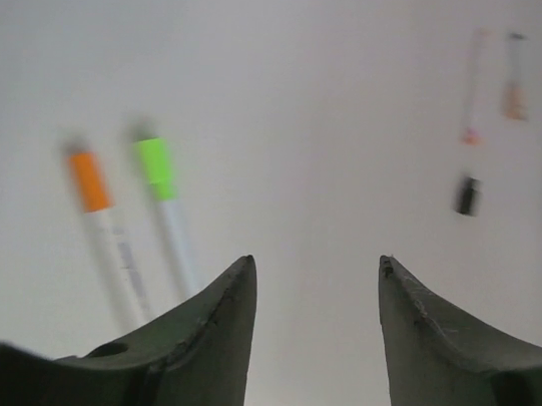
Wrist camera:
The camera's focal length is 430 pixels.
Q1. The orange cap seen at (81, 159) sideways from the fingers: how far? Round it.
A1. left 12 cm

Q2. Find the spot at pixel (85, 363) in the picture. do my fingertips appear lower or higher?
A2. higher

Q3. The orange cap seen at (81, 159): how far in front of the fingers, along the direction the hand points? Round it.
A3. ~8 cm

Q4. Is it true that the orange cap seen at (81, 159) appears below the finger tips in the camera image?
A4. no

